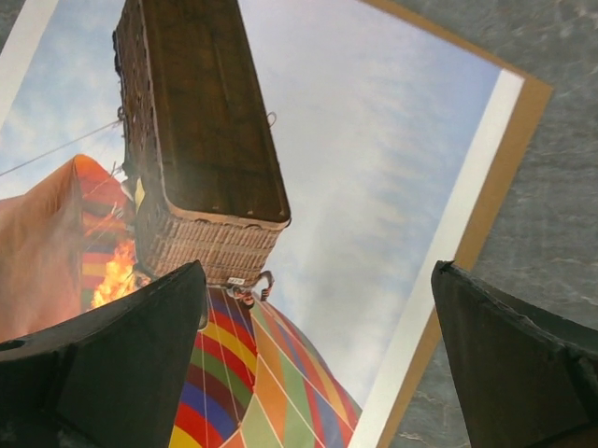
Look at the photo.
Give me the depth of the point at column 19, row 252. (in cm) Approximately 24.8 cm.
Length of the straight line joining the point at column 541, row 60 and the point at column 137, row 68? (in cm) Approximately 26.1 cm.
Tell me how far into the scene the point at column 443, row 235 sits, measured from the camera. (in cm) Approximately 25.5 cm.
